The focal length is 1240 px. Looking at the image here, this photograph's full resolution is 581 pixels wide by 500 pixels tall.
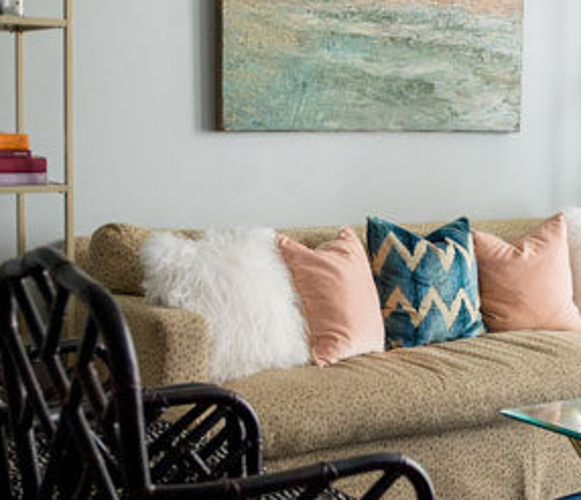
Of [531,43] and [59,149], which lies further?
[531,43]

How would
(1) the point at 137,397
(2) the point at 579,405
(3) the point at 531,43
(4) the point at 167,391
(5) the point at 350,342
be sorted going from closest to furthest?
(1) the point at 137,397, (4) the point at 167,391, (2) the point at 579,405, (5) the point at 350,342, (3) the point at 531,43

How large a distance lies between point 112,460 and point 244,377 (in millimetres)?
1456

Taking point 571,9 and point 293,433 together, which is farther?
point 571,9

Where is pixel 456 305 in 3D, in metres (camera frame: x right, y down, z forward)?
(0.55, 0.19, 4.06)

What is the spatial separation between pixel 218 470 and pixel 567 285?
7.69ft

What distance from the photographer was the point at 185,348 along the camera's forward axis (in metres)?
3.34

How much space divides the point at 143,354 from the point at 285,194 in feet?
3.75

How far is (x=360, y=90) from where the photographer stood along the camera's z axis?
4.42m

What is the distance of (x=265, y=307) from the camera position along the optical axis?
3635 millimetres

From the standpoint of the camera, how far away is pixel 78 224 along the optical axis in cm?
399

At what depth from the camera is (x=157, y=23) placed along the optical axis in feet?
13.3

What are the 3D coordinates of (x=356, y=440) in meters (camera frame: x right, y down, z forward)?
(0.18, 0.52, 3.37)

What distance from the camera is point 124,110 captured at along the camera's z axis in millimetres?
4032

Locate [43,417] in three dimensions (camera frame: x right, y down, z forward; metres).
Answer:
(-0.34, 0.24, 1.81)

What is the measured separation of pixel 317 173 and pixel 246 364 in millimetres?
1073

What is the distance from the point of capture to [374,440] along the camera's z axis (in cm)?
341

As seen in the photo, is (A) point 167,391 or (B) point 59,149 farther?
(B) point 59,149

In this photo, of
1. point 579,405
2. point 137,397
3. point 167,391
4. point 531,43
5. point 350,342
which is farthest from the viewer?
point 531,43

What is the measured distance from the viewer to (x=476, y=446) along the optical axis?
3596 mm

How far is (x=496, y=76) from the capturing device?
4733 millimetres

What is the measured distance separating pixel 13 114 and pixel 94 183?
33 centimetres

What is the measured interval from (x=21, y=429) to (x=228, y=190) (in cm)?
241
